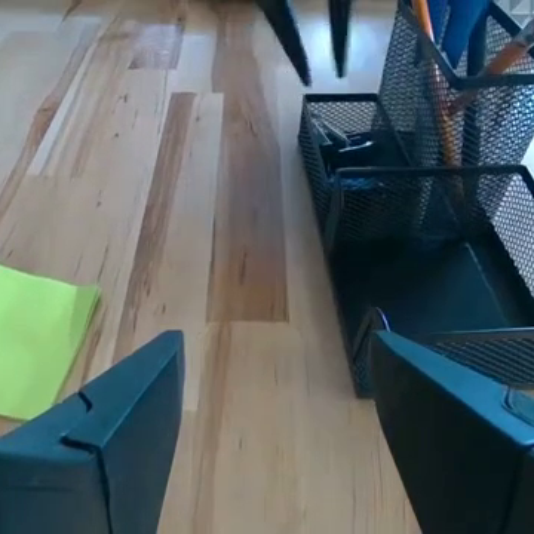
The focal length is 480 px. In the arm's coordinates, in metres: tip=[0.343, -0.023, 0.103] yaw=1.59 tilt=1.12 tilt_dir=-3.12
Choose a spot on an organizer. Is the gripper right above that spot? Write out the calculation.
Organizer: at (444, 260)
Where the gripper would land: (259, 508)
Offset right in the image ≈ 0.109 m
Offset up in the image ≈ 0.133 m
Image right, in the arm's axes = (cos(yaw), sin(yaw)) = (cos(1.59), sin(1.59)) = (-0.019, 1.000)
Image up, in the arm's axes = (-sin(yaw), cos(yaw)) = (-1.000, -0.019)
Move = offset right × image right + offset up × image up = 0.109 × (-0.019, 1.000) + 0.133 × (-1.000, -0.019) = (-0.135, 0.106) m
New position = tip + move = (0.343, -0.023) + (-0.135, 0.106) = (0.208, 0.083) m
Distance to move = √((-0.135)² + 0.106²) = 0.172 m
Lined up (within 0.02 m)? 0.172 ≥ 0.02, so no
